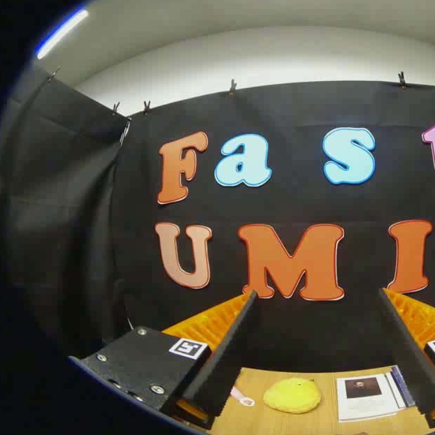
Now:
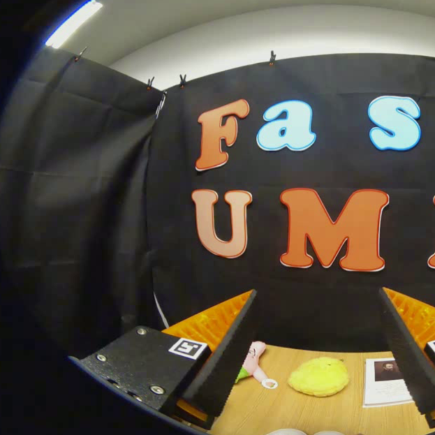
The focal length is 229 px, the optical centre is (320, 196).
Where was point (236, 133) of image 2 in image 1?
[195, 167]
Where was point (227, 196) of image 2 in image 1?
[188, 230]
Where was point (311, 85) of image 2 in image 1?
[268, 118]
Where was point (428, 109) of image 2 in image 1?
[383, 139]
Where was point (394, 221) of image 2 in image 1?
[350, 253]
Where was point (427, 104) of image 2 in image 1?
[383, 133]
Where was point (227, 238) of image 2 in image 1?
[191, 270]
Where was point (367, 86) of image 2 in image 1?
[323, 118]
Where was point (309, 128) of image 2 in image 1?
[265, 164]
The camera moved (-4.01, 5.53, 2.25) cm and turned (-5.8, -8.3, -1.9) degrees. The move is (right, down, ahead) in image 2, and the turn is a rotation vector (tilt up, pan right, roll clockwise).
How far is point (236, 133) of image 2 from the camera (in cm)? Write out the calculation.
Match in image 1: (195, 167)
Lens distortion: too large to triangulate
Depth by eye ≈ 88.6 cm
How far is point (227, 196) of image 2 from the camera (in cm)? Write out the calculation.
Match in image 1: (188, 230)
Lens distortion: too large to triangulate
Depth by eye ≈ 86.4 cm
